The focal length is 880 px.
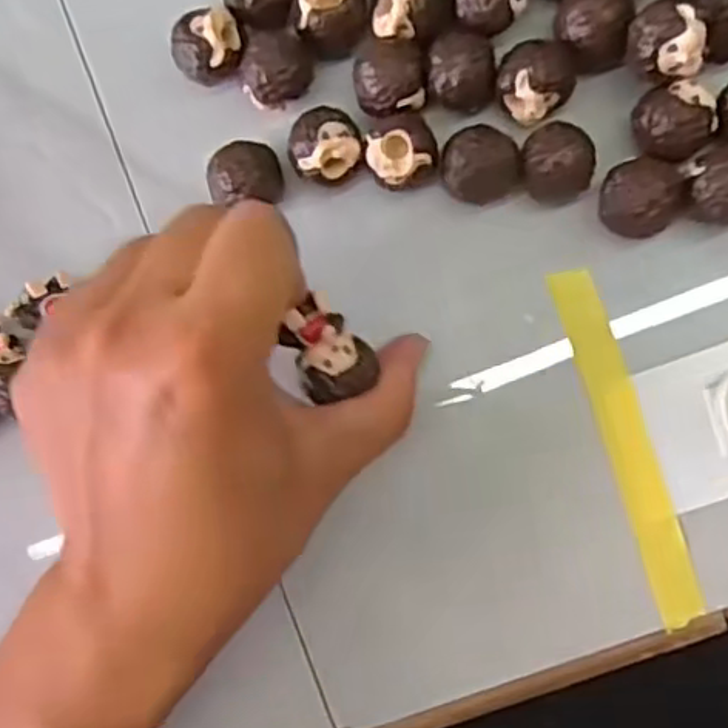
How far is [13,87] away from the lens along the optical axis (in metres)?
0.338

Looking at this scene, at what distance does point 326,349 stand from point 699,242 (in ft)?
0.449

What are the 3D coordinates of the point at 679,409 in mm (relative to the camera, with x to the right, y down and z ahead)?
(107, 17, 310)

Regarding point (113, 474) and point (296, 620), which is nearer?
point (113, 474)

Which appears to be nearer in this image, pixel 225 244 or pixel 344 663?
pixel 225 244

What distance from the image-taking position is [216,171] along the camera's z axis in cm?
30.9

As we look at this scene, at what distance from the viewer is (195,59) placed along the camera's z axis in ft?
1.029

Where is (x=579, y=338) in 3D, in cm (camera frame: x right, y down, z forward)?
(7.4, -0.8, 31.3)

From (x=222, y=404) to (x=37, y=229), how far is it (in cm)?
14.9

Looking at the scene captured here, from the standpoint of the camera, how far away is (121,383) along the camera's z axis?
0.767 ft

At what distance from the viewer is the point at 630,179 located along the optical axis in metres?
0.297

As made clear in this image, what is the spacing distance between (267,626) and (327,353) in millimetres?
106

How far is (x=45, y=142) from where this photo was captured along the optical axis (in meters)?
0.336

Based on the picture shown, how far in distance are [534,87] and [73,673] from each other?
0.759 ft

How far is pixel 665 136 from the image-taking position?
11.83 inches

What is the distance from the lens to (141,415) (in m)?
0.233

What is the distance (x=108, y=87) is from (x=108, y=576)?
0.189 meters

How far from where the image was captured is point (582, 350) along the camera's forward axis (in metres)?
0.312

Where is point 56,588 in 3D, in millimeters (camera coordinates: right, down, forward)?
(-90, 66, 246)
